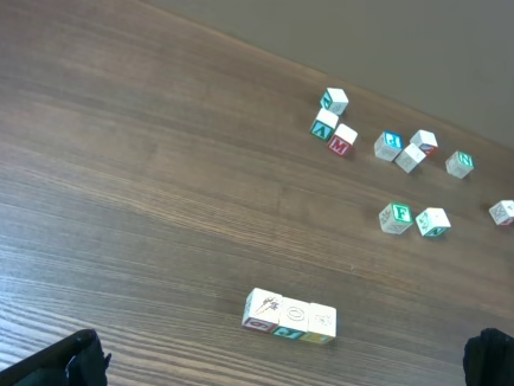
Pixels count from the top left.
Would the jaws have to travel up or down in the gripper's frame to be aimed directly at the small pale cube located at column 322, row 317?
Down.
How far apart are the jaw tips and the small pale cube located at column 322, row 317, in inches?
Approximately 11.7 in.
